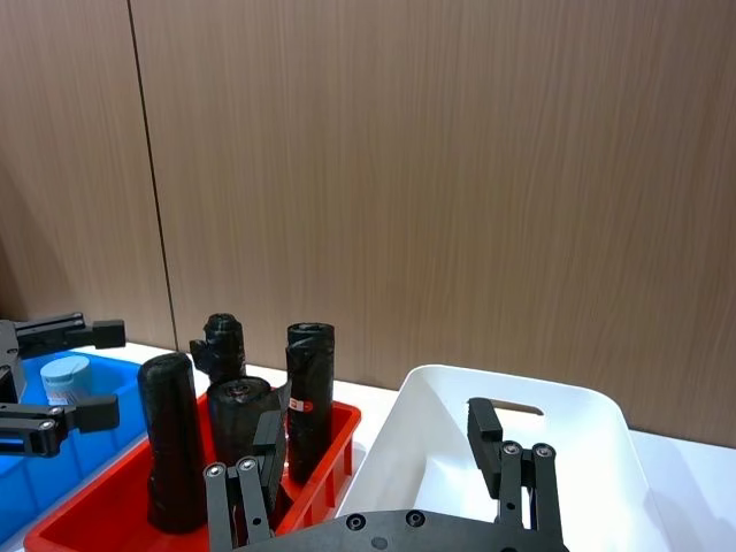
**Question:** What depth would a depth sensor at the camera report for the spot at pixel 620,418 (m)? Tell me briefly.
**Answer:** Roughly 0.390 meters from the viewpoint.

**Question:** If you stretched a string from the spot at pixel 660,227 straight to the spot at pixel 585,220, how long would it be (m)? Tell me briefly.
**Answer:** Close to 0.074 meters.

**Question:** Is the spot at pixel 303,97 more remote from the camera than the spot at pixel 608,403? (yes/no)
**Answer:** yes

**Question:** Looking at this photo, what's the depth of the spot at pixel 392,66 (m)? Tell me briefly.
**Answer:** Depth: 0.518 meters.

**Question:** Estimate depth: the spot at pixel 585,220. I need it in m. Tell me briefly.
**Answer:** Roughly 0.502 meters.

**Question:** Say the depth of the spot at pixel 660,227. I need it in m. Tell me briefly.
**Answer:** Somewhere near 0.481 meters.

